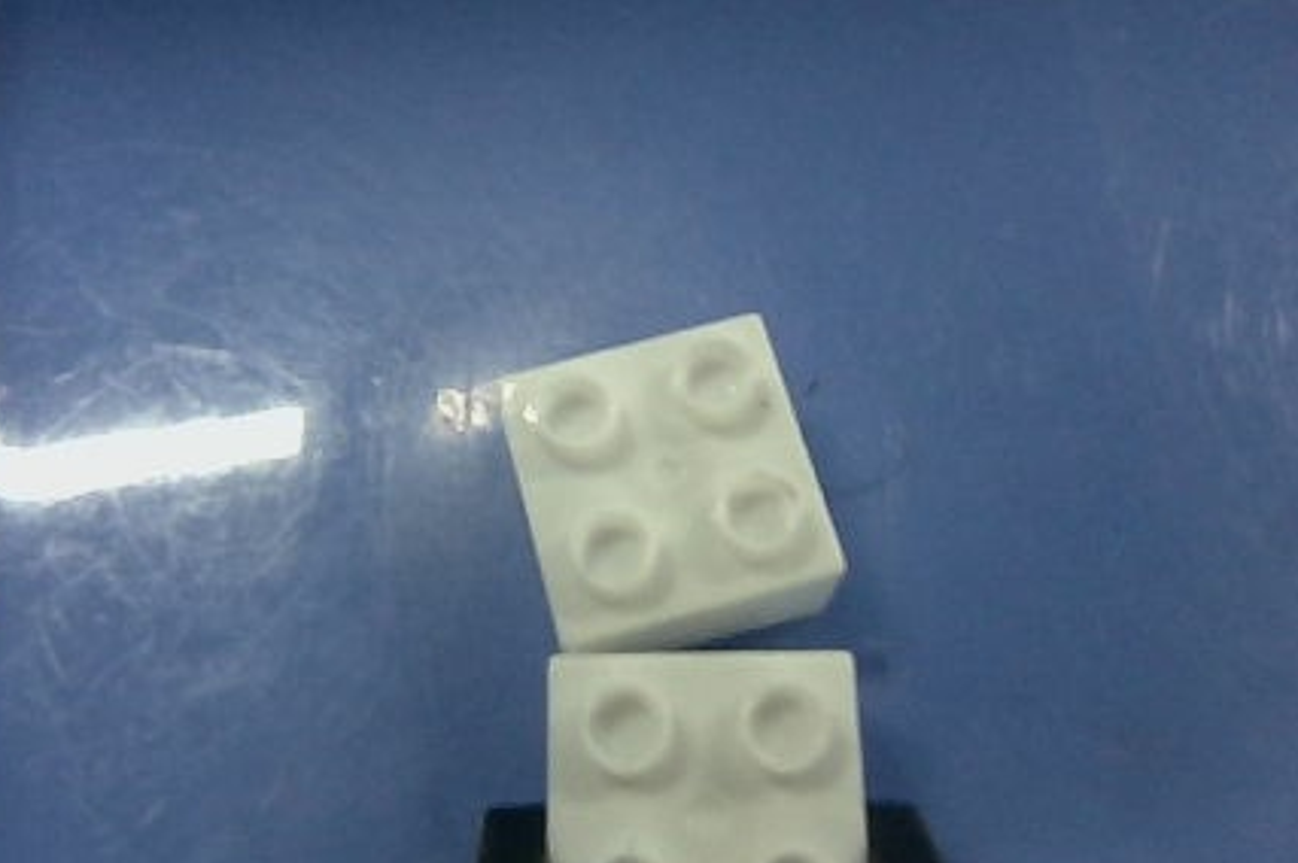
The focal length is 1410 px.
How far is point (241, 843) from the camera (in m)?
0.161
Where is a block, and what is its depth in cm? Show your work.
Pixel: (706, 797)
Edge pixels: (547, 820), (861, 816)
Apparent size = sqrt((861 - 547)^2 + (820 - 816)^2) = 314 px
True size ≈ 3.2 cm
Distance = focal length * true size / apparent size = 1410 * 3.2 / 314 = 14.4 cm
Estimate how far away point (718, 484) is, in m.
0.158
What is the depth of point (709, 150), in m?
0.196
